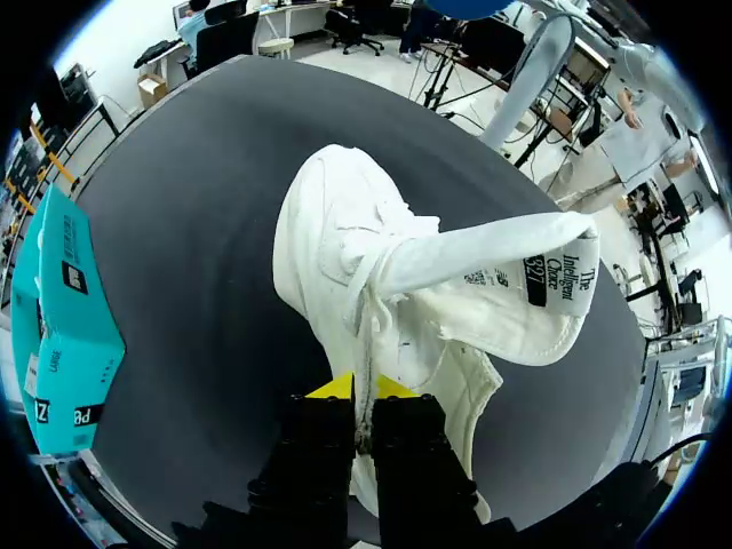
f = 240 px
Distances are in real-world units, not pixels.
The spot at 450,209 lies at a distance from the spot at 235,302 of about 31 cm.
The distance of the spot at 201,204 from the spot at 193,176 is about 7 cm.
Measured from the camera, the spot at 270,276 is 26 cm away.
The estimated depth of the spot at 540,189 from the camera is 38 cm.
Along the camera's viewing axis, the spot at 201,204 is 28 cm out.
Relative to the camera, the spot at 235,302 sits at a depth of 25 cm.
